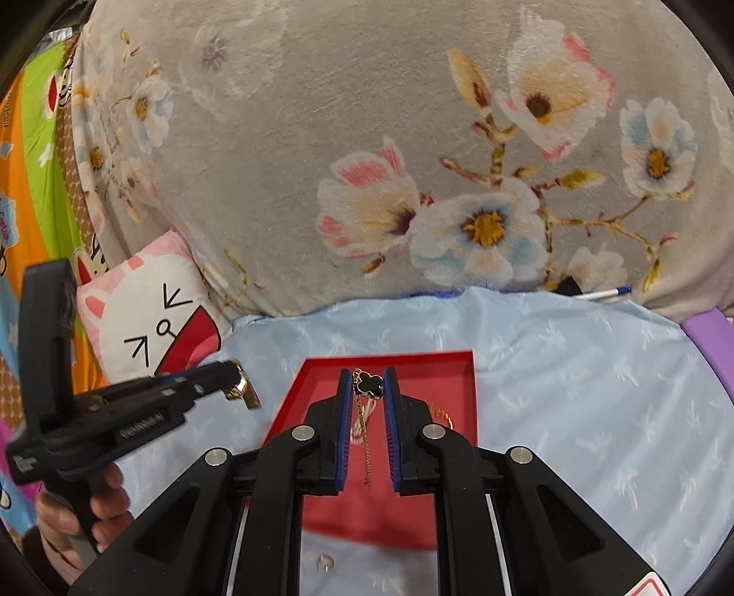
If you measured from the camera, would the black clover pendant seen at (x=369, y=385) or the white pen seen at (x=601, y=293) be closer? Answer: The black clover pendant
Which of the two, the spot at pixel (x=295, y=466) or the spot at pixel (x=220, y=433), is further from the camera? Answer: The spot at pixel (x=220, y=433)
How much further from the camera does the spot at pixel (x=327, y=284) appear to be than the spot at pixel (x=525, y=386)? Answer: 23.4cm
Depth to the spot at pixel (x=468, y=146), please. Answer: 30.0cm
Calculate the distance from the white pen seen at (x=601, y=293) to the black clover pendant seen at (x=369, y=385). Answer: 48.0cm
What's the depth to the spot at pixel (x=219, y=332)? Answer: 58.7cm
